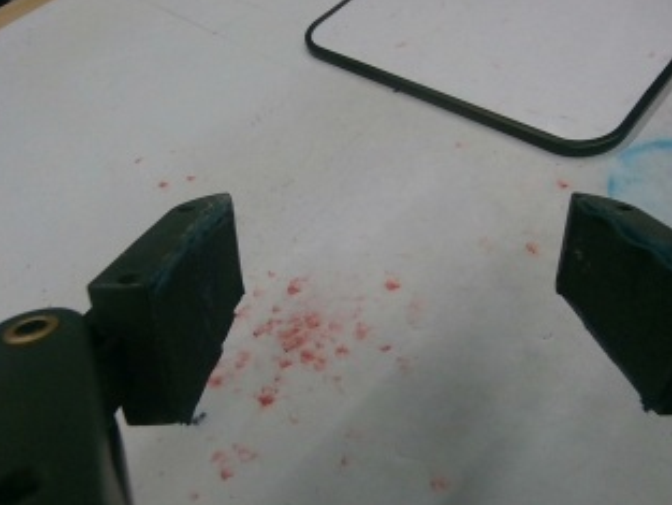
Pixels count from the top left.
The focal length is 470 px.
1. How far does the camera sit from the spot at 9,80, in millimeters? Format: JSON
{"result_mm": 282}
2. does the camera sit more than 98 mm from the spot at 458,50
Format: JSON
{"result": true}
3. please estimate depth for the spot at 284,454
[millimeters] Format: JSON
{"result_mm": 126}
4. Camera distance of the spot at 623,370, in millimeters? Format: JSON
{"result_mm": 83}
5. Which one is deeper in the image, the spot at 91,164 or the spot at 340,377? Format: JSON
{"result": "spot at 91,164"}
6. Checking: how far is the spot at 9,80 from the spot at 284,454, in millimeters? Format: JSON
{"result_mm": 278}
7. What distance is the spot at 314,213 from the camera at, in millimeters? Format: JSON
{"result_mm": 171}
